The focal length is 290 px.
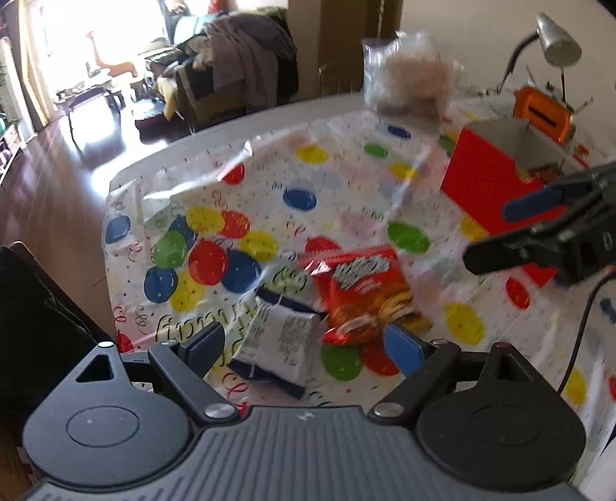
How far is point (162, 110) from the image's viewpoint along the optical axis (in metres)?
1.982

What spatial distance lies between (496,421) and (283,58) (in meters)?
2.087

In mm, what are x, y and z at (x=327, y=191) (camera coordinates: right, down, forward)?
(29, -84, 367)

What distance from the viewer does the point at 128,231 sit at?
31.8cm

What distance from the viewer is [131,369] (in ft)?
0.267

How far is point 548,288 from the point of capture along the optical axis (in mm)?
275

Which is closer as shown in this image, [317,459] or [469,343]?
[317,459]

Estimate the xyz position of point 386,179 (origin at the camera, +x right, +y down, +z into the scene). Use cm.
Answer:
(11.7, -11.1, 39.1)

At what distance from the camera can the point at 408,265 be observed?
0.968ft

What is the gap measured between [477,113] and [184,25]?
3.890 m

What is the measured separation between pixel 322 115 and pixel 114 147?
2400mm

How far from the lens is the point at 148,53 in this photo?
270.9cm

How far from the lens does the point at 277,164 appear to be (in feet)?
1.321

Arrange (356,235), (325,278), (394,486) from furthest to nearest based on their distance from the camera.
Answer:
1. (356,235)
2. (325,278)
3. (394,486)

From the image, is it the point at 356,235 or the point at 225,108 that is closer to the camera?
the point at 356,235

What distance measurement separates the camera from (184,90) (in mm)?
1517

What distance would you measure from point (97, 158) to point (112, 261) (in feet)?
8.009

